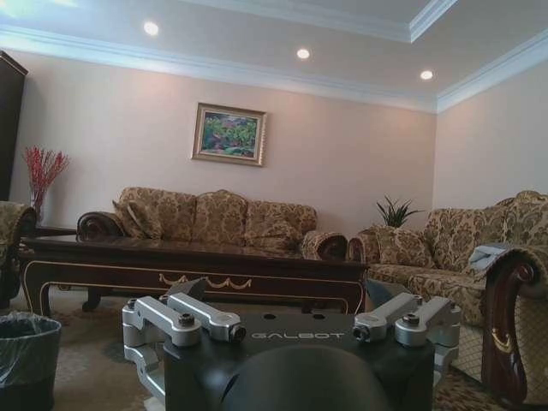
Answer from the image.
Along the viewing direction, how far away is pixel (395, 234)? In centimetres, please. 267.0 centimetres
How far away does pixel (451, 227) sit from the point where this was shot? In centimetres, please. 263.3 centimetres
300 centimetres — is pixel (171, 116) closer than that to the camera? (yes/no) no
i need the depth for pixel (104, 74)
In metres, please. 3.692 metres
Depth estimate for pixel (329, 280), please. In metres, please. 1.789 metres
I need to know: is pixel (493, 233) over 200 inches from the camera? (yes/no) no
